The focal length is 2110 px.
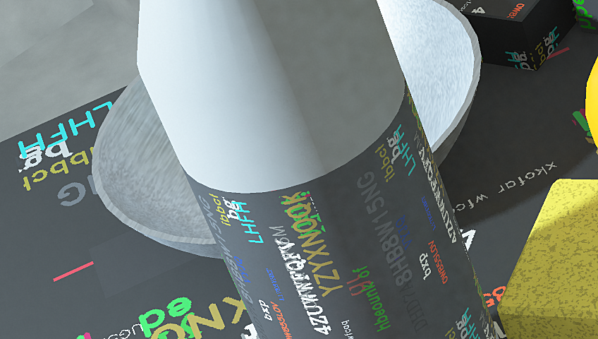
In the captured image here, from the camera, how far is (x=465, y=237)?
2.735ft

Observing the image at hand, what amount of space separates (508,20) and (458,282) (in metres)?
0.226

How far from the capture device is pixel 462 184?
0.860m

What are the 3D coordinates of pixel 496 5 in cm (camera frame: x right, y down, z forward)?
(8.4, -7.0, 90.1)

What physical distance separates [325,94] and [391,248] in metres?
0.063

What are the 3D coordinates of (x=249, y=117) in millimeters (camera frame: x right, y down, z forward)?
(-15, -15, 624)

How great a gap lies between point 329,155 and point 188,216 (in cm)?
25.7

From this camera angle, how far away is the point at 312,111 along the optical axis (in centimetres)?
62.6

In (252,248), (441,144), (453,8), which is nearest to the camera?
(252,248)

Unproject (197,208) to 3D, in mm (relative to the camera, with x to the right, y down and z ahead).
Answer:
(-43, 17, 892)

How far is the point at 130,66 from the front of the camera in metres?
2.180

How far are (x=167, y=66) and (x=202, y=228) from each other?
25.6 cm

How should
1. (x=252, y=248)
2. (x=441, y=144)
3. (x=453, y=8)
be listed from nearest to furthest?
(x=252, y=248), (x=441, y=144), (x=453, y=8)

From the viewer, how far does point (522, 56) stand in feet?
2.958

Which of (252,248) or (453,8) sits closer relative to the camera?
(252,248)

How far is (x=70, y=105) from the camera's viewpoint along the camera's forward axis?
7.079 feet

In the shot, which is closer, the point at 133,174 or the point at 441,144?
the point at 441,144

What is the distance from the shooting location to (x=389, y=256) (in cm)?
66.3

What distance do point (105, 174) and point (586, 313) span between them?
0.230 meters

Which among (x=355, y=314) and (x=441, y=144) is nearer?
(x=355, y=314)

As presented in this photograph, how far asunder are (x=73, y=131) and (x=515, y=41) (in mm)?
217

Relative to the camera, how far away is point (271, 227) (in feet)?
2.134

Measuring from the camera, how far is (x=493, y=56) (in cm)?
91.3
